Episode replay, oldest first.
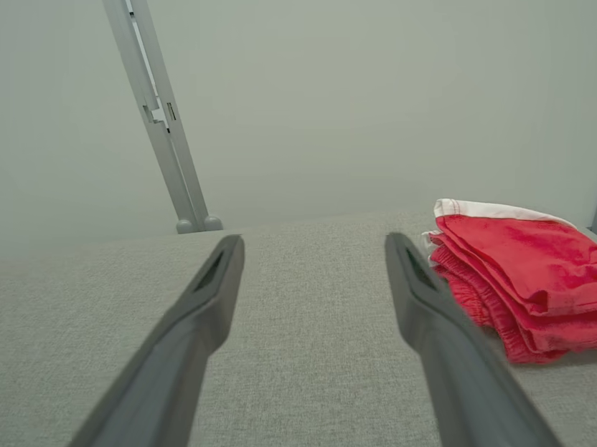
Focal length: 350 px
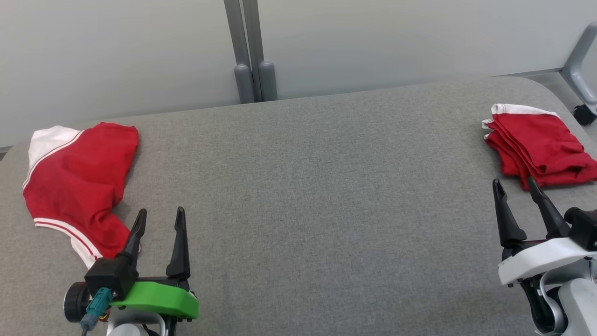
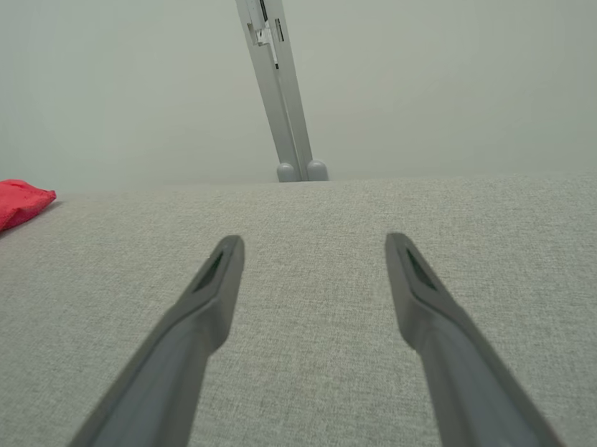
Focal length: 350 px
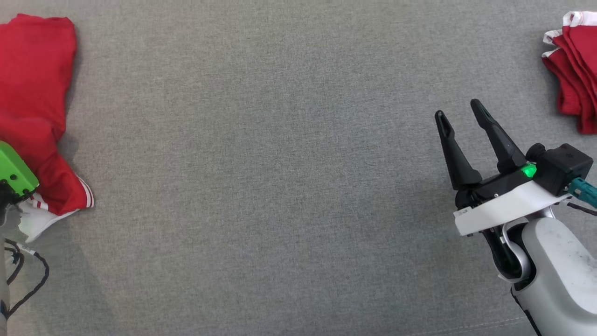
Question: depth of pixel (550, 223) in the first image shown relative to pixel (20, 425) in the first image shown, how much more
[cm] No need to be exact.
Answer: 9

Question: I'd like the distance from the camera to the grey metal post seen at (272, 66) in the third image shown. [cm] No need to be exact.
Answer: 63

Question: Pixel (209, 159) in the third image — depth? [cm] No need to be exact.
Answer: 78

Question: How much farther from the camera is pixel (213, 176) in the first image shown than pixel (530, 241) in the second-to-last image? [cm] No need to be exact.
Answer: 55

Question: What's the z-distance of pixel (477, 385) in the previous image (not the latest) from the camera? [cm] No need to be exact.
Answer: 7

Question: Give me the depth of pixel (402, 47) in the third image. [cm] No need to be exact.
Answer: 55

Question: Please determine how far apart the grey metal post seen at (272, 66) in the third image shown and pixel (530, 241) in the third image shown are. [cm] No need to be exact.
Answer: 53

